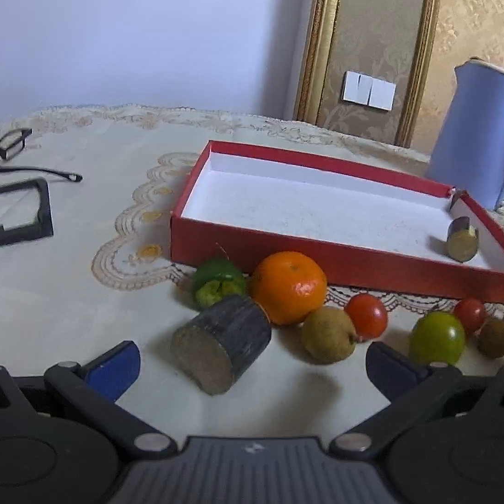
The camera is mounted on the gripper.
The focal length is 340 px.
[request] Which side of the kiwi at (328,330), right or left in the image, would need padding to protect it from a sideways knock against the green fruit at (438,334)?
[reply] right
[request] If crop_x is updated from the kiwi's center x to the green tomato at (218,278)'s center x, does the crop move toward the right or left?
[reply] left
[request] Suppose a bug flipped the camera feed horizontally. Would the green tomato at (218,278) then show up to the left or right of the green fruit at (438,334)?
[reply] right
